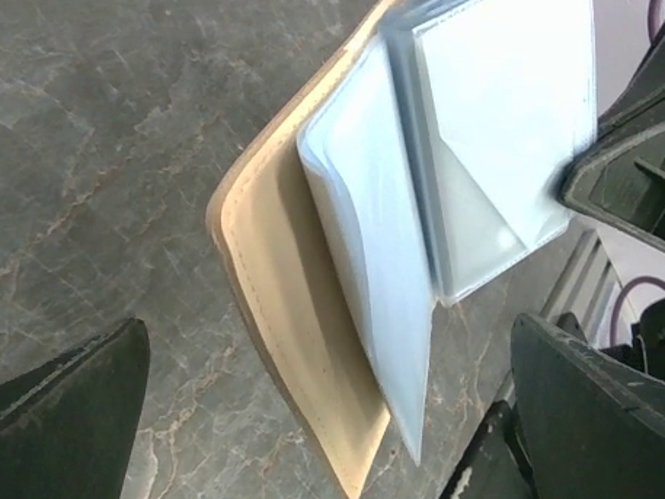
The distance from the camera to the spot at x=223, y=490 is 25.0 cm.
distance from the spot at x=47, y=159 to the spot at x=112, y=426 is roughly 15.0 cm
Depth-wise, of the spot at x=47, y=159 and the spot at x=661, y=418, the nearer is the spot at x=661, y=418.
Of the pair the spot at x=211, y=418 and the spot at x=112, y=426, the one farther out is the spot at x=211, y=418.
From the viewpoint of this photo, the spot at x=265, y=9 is 37.9 cm away.
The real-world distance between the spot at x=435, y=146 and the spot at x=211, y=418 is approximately 15.3 cm.
